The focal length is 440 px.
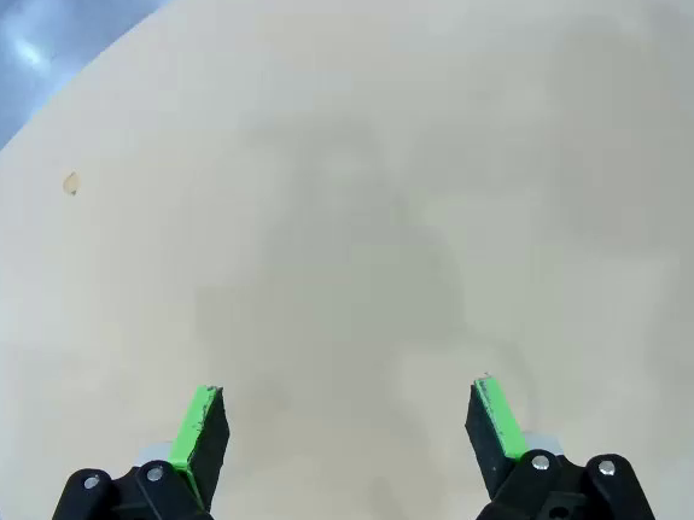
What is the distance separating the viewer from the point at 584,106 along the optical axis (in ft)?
0.844

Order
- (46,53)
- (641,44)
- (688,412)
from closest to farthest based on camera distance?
(688,412) < (641,44) < (46,53)

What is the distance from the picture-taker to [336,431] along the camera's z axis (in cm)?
24.4

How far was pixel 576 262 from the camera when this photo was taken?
244 mm

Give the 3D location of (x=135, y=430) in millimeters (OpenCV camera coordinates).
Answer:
(-143, 114, 257)

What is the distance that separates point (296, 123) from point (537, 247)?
17.1 centimetres

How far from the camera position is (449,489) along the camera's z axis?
0.761 feet

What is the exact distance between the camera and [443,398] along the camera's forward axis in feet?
0.790

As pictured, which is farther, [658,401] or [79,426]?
[79,426]

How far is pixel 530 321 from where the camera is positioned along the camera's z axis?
0.242 metres

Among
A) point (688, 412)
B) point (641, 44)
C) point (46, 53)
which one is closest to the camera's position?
point (688, 412)

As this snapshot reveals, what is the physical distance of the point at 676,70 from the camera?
0.254 meters

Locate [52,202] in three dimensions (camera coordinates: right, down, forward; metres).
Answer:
(-0.232, -0.047, 0.290)

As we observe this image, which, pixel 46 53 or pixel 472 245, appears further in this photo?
pixel 46 53

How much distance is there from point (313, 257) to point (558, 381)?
16.6 cm

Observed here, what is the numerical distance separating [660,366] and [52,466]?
445 millimetres

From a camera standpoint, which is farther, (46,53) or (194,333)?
(46,53)

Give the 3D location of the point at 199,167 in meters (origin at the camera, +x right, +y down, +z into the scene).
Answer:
(-0.099, -0.063, 0.278)

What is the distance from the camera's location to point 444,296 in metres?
0.249

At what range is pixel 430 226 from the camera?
0.841 feet

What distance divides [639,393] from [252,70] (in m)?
0.339

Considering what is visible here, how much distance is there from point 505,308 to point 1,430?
404 millimetres

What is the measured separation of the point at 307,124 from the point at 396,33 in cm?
9.4
